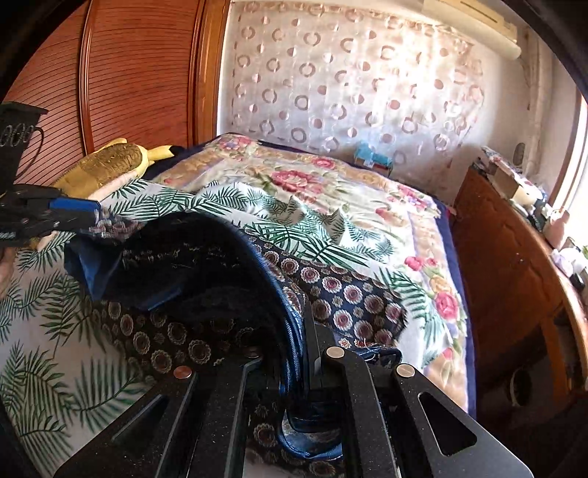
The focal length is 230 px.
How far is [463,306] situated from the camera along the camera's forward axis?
0.608 m

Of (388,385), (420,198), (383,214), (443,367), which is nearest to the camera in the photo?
(388,385)

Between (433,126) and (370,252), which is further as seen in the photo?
(433,126)

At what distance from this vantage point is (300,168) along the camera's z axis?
1.159 m

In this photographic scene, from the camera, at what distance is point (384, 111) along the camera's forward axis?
1.494 meters

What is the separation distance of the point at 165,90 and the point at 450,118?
1.972m

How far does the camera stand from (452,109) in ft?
4.019

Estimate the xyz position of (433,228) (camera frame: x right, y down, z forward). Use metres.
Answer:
(0.660, -0.108, 0.946)

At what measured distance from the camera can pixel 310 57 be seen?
53.47 inches

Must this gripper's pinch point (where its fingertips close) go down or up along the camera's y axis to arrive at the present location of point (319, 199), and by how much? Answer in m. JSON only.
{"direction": "up", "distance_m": 0.255}

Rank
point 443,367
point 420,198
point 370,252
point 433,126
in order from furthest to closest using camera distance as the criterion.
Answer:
point 433,126, point 420,198, point 370,252, point 443,367

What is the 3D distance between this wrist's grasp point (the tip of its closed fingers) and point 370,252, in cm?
61.3

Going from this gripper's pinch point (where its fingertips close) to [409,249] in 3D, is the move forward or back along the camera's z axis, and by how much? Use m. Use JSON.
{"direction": "forward", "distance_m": 0.636}

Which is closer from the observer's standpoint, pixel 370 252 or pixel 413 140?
pixel 370 252

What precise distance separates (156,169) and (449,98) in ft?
6.646

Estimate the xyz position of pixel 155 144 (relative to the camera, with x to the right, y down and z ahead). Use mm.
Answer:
(-700, -539, 902)

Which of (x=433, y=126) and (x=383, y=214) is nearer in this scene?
(x=383, y=214)

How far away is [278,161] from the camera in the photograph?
3.968 ft

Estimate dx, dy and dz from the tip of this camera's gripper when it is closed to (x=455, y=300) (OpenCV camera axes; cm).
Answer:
(53.2, 12.7, 48.2)

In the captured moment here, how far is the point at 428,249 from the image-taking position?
814mm

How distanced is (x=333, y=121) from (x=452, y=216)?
1.301 m

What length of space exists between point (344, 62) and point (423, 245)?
155.3 cm

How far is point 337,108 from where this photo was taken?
1.595m

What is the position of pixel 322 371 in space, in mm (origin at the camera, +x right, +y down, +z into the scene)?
(10, 44, 76)

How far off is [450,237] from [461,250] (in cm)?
69.5

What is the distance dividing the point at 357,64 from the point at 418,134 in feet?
2.461

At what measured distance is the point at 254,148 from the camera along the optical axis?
1292 millimetres
